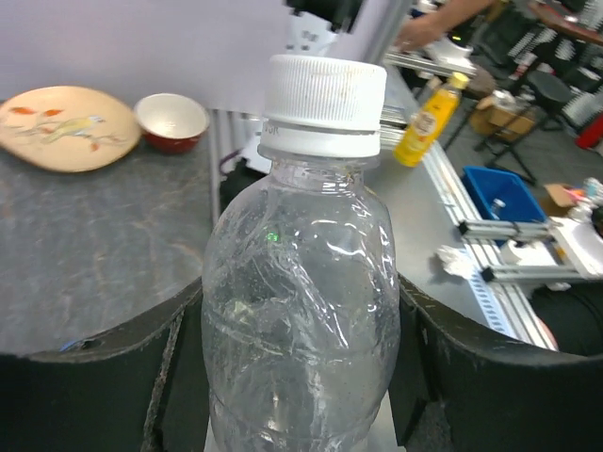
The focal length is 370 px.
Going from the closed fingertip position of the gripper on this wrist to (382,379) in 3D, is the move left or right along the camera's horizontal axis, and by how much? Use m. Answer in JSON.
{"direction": "right", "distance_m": 0.022}

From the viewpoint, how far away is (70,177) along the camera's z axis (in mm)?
555

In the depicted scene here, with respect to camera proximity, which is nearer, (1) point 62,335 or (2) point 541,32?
(1) point 62,335

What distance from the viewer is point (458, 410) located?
0.233 ft

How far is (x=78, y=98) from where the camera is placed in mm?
634

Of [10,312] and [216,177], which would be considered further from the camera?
[216,177]

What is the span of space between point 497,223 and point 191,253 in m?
0.65

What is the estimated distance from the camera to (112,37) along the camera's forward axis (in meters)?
0.61

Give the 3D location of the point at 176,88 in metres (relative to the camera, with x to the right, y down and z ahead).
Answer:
(-0.252, -0.267, 0.708)

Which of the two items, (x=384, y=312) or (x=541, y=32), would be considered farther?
(x=541, y=32)

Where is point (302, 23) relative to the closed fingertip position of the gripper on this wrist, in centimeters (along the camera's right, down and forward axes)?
(-0.3, -25.6, 27.6)

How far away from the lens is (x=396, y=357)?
0.10 metres

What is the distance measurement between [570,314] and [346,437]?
0.88 metres

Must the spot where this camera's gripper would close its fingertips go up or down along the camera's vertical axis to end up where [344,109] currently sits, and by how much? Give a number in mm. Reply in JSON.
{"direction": "up", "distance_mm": 44}

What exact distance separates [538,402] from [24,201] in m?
0.63

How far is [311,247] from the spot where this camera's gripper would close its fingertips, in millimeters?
62

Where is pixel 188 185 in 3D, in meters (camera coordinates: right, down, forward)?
(-0.199, -0.071, 0.621)

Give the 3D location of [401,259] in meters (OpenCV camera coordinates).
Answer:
(0.173, 0.059, 0.673)

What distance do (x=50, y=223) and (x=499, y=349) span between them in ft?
1.91

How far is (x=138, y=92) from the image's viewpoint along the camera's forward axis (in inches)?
27.48

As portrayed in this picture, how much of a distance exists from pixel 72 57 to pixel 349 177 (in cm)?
72.5

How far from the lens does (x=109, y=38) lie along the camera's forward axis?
61.0 cm

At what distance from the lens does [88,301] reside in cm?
45.6

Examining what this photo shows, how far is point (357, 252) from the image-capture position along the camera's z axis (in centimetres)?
9.1

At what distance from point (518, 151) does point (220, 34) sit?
3.06 m

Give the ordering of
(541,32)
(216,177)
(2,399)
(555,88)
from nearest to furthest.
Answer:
(2,399) → (216,177) → (555,88) → (541,32)

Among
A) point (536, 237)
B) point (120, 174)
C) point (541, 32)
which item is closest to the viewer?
point (120, 174)
